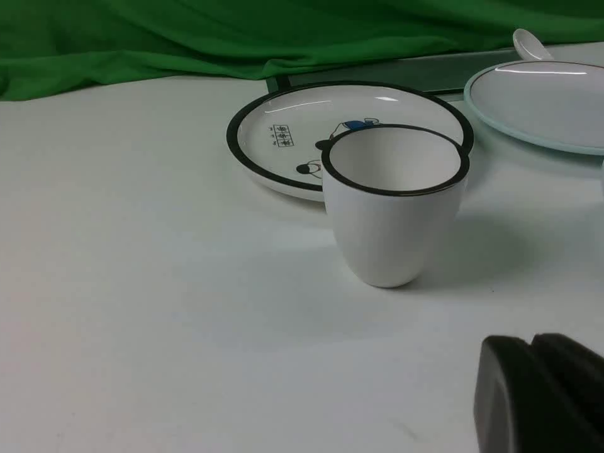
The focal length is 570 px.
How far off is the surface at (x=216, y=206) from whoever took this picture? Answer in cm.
40.1

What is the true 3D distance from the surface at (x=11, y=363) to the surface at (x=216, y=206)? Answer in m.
0.164

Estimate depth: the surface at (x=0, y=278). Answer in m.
0.344

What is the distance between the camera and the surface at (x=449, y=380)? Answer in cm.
27.4

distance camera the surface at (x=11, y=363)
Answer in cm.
29.0

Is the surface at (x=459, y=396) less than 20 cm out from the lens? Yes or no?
No

